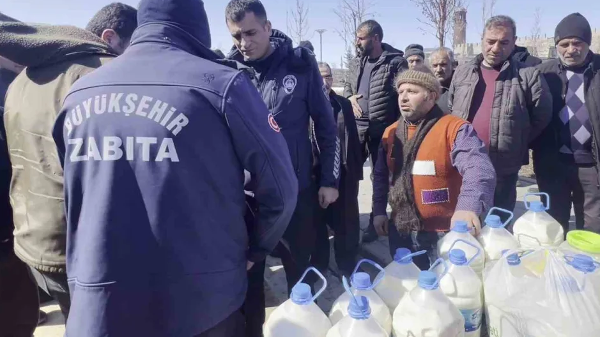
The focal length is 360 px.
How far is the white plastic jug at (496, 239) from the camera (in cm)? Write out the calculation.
Edge pixels: (491, 208), (490, 265)
True span ≈ 25.2 cm
Apparent span = sqrt((491 - 490)^2 + (265 - 208)^2) = 57 px
Distance from the camera = focal length * true span / apparent span = 360 * 25.2 / 57 = 159.2 cm
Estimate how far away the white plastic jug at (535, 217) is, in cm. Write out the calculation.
Edge pixels: (537, 192), (537, 248)
True span ≈ 26.7 cm
Apparent span = 248 - 192 = 56 px
Distance from the camera = focal length * true span / apparent span = 360 * 26.7 / 56 = 171.6 cm
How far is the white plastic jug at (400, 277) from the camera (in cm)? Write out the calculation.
Edge pixels: (424, 250), (388, 307)
True span ≈ 27.0 cm
Apparent span = sqrt((424 - 388)^2 + (307 - 250)^2) = 67 px
Distance from the camera = focal length * true span / apparent span = 360 * 27.0 / 67 = 145.1 cm
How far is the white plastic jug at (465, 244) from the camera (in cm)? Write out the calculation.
Edge pixels: (439, 241), (485, 263)
True span ≈ 21.8 cm
Apparent span = sqrt((485 - 439)^2 + (263 - 241)^2) = 51 px
Distance from the camera = focal length * true span / apparent span = 360 * 21.8 / 51 = 153.9 cm
